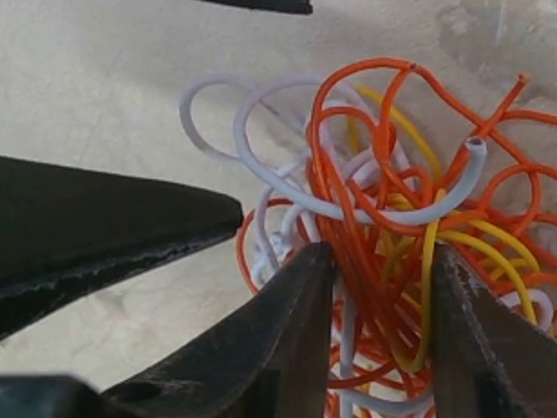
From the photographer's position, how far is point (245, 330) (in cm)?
9.8

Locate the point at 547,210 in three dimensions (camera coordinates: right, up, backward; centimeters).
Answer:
(6.4, -0.1, -16.4)

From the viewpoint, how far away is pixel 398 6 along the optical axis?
179mm

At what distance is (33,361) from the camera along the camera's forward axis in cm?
28.8

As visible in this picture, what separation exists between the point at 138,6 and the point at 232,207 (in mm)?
103

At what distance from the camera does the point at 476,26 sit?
168 mm

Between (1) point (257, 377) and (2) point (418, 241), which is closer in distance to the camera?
(1) point (257, 377)

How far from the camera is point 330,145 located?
181mm

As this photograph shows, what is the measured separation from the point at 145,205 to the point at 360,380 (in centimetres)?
6.0

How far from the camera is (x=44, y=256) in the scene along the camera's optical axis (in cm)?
12.4

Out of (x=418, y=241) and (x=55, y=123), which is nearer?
(x=418, y=241)

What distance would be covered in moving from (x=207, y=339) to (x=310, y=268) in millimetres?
34

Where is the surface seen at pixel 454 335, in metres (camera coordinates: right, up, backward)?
(0.024, -0.018, -0.097)

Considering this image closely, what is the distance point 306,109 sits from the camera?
20.0 cm

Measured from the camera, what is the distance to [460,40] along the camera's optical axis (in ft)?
0.560

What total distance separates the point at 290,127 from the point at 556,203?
0.256 ft

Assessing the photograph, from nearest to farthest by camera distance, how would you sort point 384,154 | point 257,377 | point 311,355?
point 257,377
point 311,355
point 384,154

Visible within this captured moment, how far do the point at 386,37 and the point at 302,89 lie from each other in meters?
0.030

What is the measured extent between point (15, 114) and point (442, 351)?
20.6 cm

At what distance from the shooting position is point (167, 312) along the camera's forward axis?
243 millimetres

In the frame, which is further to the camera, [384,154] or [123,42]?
[123,42]

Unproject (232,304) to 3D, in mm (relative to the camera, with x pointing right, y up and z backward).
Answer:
(-14, -30, -227)

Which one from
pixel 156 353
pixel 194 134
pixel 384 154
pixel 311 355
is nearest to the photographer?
pixel 311 355
